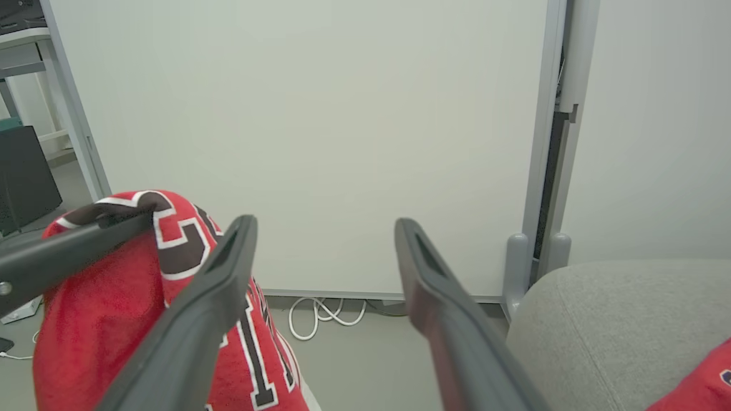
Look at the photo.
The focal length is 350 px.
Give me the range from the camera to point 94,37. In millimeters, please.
660 millimeters
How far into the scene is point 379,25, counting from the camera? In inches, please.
24.3 inches
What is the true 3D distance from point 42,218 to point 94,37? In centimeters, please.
165.7 centimeters
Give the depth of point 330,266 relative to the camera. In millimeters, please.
833 millimeters
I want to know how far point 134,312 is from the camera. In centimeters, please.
14.6 centimeters
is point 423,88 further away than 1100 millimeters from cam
No
